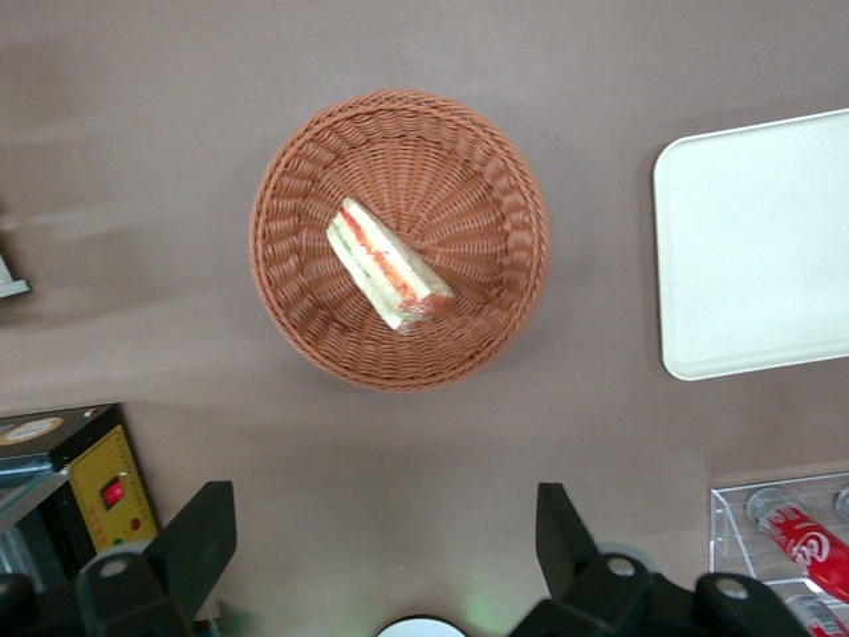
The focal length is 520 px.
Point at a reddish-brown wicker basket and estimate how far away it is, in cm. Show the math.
Position in the image: (305, 173)
Endpoints: (303, 127), (496, 356)
Apparent size = √((496 - 303)² + (356 - 127)²) = 299 px
Real size ≈ 29.0 cm
Depth = focal length · real size / apparent size = 520 · 29.0 / 299 = 50.4 cm
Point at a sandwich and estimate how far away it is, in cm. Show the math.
Position in the image: (388, 267)
Endpoints: (359, 288), (403, 244)
Apparent size = √((403 - 359)² + (288 - 244)²) = 62 px
Real size ≈ 5.7 cm
Depth = focal length · real size / apparent size = 520 · 5.7 / 62 = 47.8 cm
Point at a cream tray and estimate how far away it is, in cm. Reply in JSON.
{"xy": [756, 251], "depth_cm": 55.4}
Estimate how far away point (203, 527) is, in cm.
12.7
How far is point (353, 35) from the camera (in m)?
0.502
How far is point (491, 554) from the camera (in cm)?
67.1
